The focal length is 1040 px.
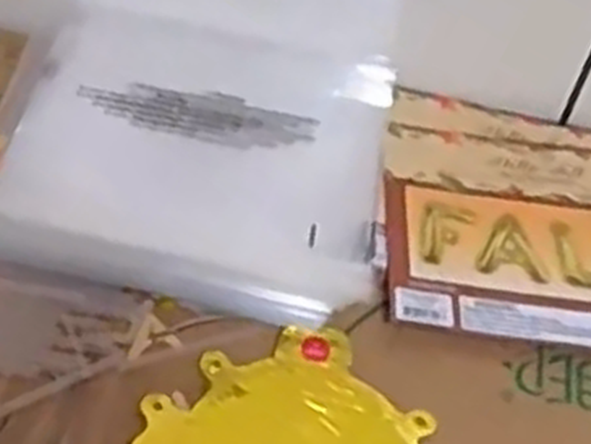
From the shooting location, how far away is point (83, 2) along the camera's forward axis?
655mm

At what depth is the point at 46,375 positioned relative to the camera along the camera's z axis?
0.522m

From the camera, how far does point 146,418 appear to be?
51.0 cm

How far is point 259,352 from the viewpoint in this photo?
0.544 meters

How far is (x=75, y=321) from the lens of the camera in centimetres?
54.4

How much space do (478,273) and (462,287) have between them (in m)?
0.017

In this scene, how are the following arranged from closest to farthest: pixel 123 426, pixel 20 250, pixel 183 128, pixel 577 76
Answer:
pixel 123 426
pixel 20 250
pixel 183 128
pixel 577 76

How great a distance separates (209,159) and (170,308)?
9.7 centimetres

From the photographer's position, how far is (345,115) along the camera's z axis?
67.0 cm

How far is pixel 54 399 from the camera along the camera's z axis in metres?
0.515

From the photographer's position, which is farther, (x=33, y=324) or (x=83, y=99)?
(x=83, y=99)

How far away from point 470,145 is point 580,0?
0.389 feet

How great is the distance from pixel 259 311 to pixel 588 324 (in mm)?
185

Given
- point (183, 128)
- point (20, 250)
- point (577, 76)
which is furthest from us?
point (577, 76)

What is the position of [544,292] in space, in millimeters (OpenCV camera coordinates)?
(141, 40, 599)

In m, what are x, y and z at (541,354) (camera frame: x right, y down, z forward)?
(0.135, 0.073, 0.580)

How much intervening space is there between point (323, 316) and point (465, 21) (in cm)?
24.7

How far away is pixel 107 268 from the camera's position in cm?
54.8

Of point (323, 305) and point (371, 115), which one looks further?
point (371, 115)

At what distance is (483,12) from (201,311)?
0.289 meters

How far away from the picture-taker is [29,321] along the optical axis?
53.8cm

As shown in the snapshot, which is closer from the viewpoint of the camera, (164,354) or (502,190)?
(164,354)

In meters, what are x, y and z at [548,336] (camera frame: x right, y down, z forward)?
(0.139, 0.063, 0.583)
